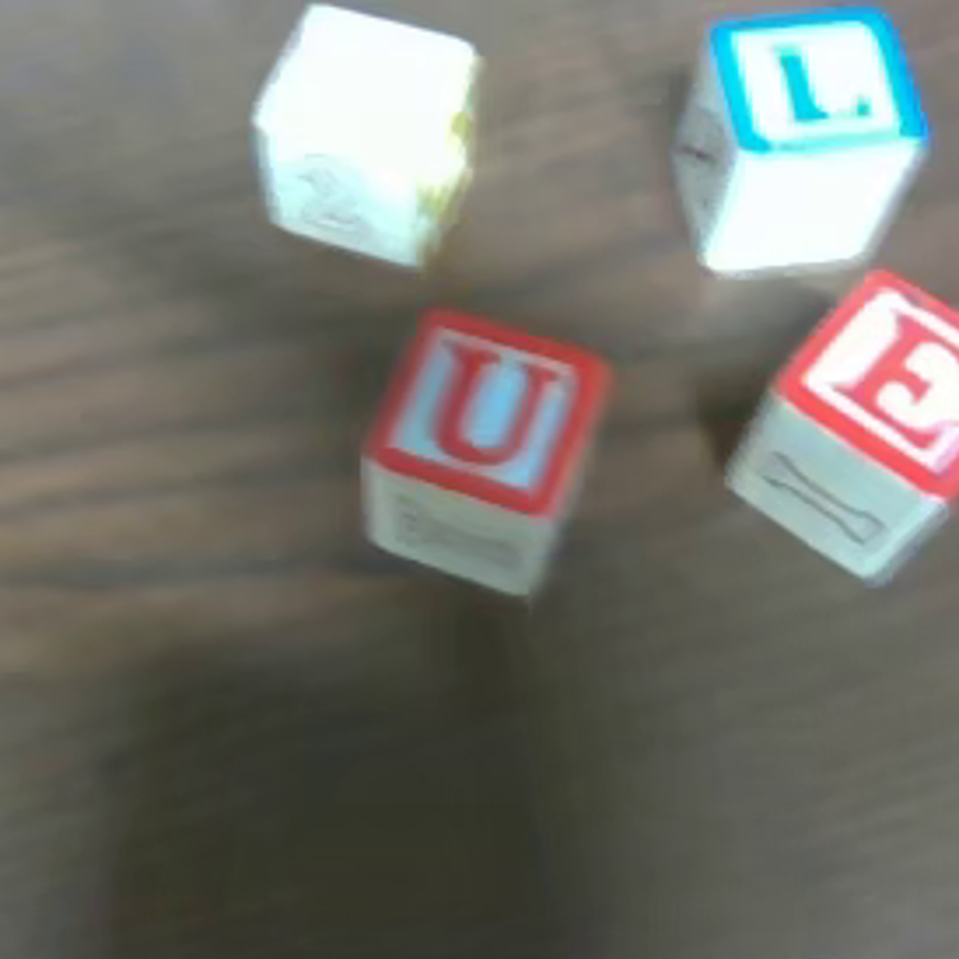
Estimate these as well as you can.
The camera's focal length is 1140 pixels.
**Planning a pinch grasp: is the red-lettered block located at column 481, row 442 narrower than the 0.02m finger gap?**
No.

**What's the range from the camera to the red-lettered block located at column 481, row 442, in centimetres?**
The distance between the lens and the red-lettered block located at column 481, row 442 is 17cm.

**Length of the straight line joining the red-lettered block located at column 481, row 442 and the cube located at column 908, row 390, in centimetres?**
A straight line from the red-lettered block located at column 481, row 442 to the cube located at column 908, row 390 would be 6cm long.

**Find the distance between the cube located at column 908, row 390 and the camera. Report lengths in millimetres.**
The cube located at column 908, row 390 appears at a camera distance of 169mm.

